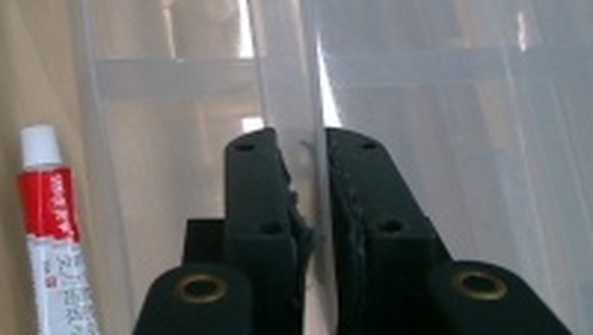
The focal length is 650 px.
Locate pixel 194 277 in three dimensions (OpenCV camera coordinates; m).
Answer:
(-0.012, 0.012, 0.072)

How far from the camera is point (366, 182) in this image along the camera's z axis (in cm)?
9.1

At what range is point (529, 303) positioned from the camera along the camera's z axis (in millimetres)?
69

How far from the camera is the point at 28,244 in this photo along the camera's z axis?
0.237 meters

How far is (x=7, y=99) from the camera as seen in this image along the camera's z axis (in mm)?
259

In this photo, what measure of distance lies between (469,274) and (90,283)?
0.667 ft

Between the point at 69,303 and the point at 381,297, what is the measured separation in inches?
7.32

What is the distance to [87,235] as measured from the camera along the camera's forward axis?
0.852ft

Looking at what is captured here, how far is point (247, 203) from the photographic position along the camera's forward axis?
0.285 ft

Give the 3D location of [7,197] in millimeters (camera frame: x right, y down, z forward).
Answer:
(-117, 12, 252)

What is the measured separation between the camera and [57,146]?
24.8 centimetres

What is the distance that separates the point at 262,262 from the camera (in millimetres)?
79

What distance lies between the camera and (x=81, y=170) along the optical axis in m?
0.266

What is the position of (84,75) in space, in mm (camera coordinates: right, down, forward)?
(-91, -39, 268)
